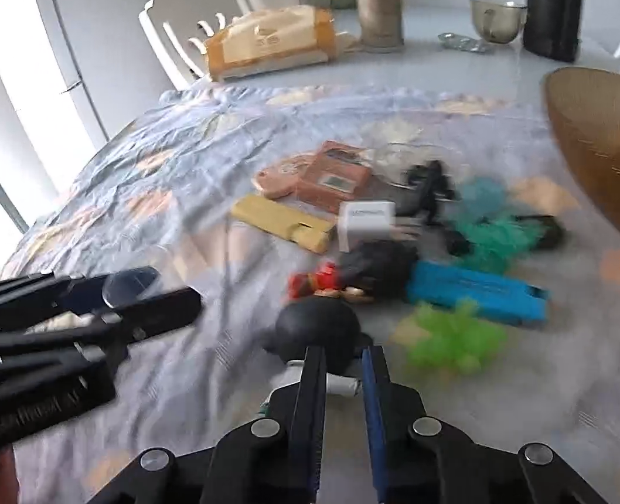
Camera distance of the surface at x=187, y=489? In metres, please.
around 0.062 m
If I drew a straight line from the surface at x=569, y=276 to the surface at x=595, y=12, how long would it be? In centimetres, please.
around 102.3 cm
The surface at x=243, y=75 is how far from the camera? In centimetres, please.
around 48.2 cm
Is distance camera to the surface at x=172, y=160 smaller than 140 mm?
nope
